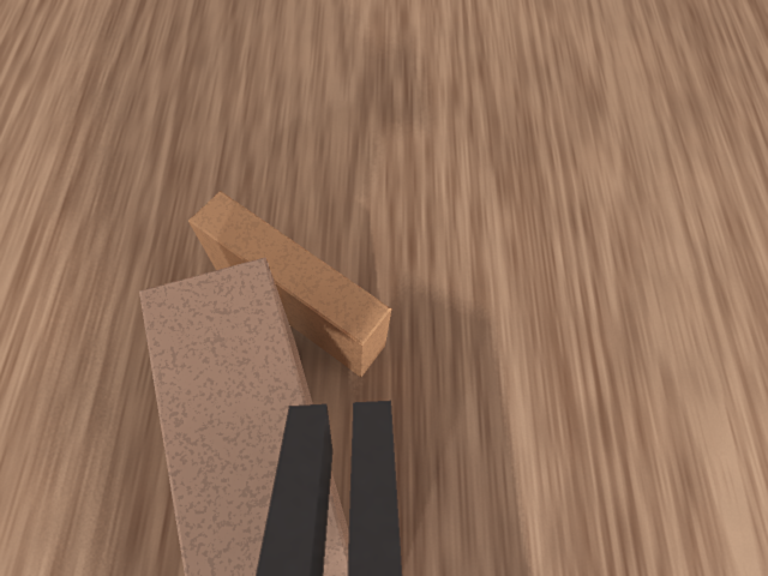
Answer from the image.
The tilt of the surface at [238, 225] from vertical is 90 deg.
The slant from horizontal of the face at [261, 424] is 0 deg.
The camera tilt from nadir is 25 deg.
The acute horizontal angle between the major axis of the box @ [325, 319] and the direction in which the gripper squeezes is 39 deg.
